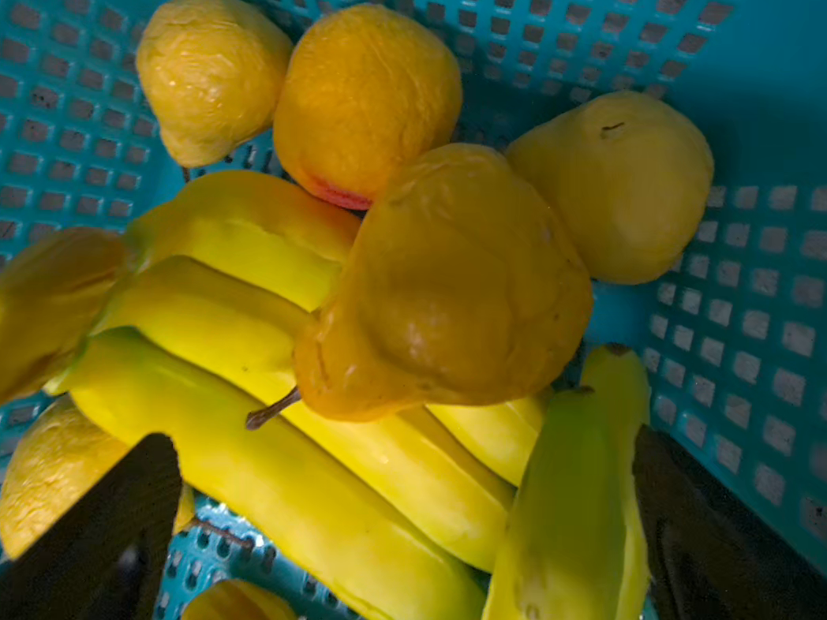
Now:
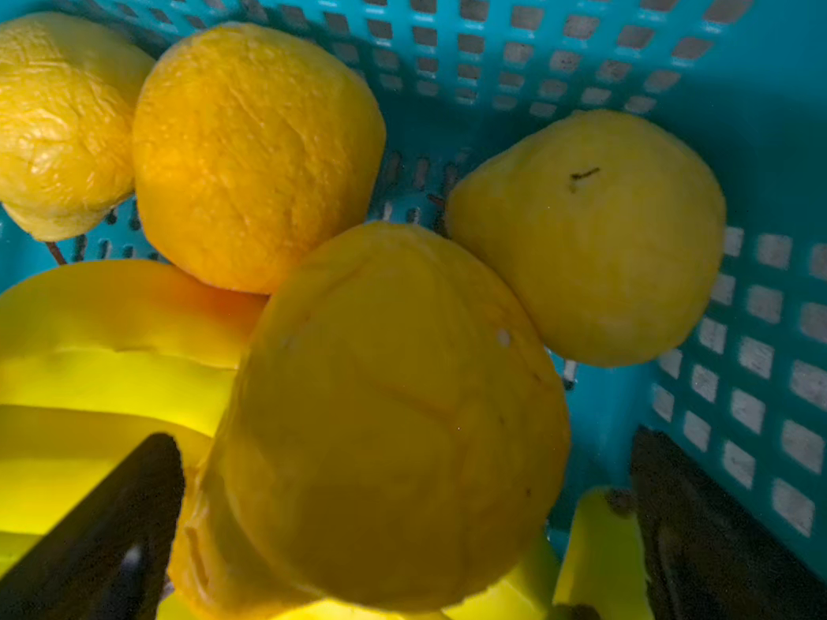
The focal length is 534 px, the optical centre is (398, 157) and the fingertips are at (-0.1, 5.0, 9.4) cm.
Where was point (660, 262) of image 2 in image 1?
[664, 193]
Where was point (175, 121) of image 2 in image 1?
[331, 63]
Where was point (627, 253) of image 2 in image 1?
[641, 183]
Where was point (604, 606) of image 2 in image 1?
[599, 387]
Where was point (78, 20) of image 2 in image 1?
out of view
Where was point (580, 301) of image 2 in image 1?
[603, 217]
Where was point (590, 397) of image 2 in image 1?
[605, 317]
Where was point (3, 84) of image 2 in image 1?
[195, 33]
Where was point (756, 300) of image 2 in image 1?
[731, 233]
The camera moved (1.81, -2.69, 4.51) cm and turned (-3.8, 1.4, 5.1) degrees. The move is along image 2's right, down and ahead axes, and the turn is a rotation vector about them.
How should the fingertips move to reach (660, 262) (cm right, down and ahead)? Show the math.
Same point in image 1: (664, 193)
Lens distortion: small
Without the rotation = (664, 193) rotated by (3.8, -1.4, -5.1) degrees = (648, 134)
Disparity in y = 134 - 262 = -128 px
Pixels from centre = 134 - 157 = -23 px
Depth = (focal length × move down - pixels from centre × move ahead) / disparity = (534 × (-2.69) - (-23) × 4.51) / (-128) = (-1436.46 - (-103.73)) / (-128) = -1332.73 / (-128) = 10.4 cm
Right of the camera ≈ 5.1 cm
Down from the camera ≈ 1.9 cm
From the fingertips = (right, down, depth) - fingertips = (5.1, 1.9, 10.4) - (-0.1, 5.0, 9.4) = (5.2, -3.1, 1.0) cm
Between the fingers? no
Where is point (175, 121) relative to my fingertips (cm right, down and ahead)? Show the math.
Same point in image 1: (331, 63)
Lens distortion: small
Without the rotation = (331, 63) rotated by (3.8, -1.4, -5.1) degrees = (307, 33)
Disparity in x = 307 - 175 = 132 px
Pixels from centre = 307 - 398 = -91 px
Depth = (focal length × move right - pixels from centre × move ahead) / disparity = (534 × 1.81 - (-91) × 4.51) / 132 = (966.54 - (-410.41)) / 132 = 1376.95 / 132 = 10.4 cm
Right of the camera = (x - centre x) × depth / focal length = (175 - 398) × 10.4 / 534 = -4.3 cm
Down from the camera = (y - centre y) × depth / focal length = (121 - 157) × 10.4 / 534 = -0.7 cm
From the fingertips = (right, down, depth) - fingertips = (-4.3, -0.7, 10.4) - (-0.1, 5.0, 9.4) = (-4.2, -5.7, 1.0) cm
Between the fingers? no
